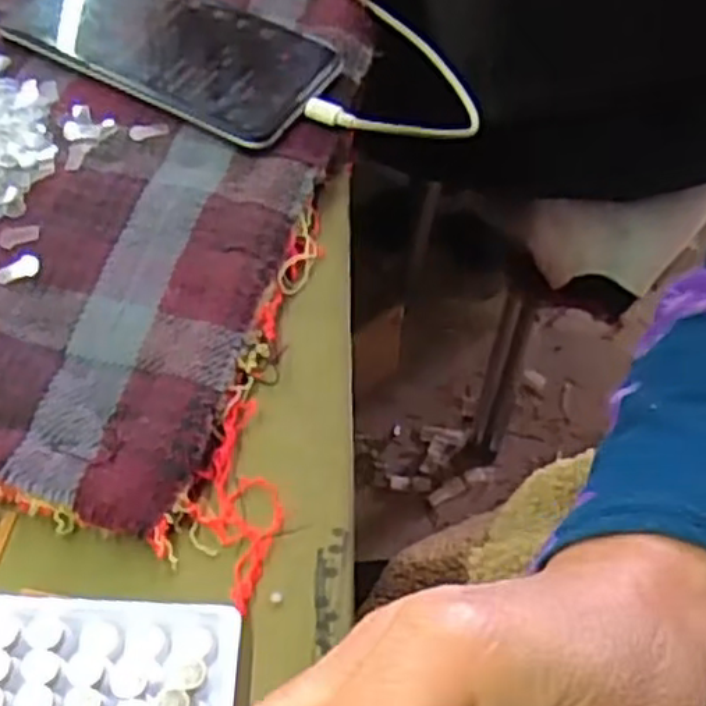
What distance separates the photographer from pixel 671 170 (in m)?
0.829

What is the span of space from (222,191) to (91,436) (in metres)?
0.134

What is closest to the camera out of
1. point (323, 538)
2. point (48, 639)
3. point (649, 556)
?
point (649, 556)

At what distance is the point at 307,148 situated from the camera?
0.429m

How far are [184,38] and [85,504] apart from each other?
0.250 meters

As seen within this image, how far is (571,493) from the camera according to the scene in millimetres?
437

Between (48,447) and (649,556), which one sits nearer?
(649,556)

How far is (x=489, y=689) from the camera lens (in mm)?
182

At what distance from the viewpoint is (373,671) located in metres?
0.182

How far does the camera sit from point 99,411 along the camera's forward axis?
0.337 meters

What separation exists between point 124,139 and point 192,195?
5.1 cm

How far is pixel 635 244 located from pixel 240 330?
1.990ft

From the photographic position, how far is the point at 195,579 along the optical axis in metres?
0.314

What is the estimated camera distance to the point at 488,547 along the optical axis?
0.423 m

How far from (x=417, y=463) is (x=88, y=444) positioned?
92.3 cm

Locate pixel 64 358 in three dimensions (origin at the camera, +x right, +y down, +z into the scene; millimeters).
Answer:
(-113, 3, 351)

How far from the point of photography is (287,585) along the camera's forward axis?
1.017 feet

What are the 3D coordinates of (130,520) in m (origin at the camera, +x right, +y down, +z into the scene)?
(-0.079, 0.059, 0.310)

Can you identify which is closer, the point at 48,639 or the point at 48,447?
the point at 48,639

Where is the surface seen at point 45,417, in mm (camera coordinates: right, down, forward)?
(-116, 25, 334)

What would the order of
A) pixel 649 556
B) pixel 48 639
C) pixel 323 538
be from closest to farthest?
pixel 649 556 → pixel 48 639 → pixel 323 538

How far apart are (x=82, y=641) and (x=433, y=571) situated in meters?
0.194
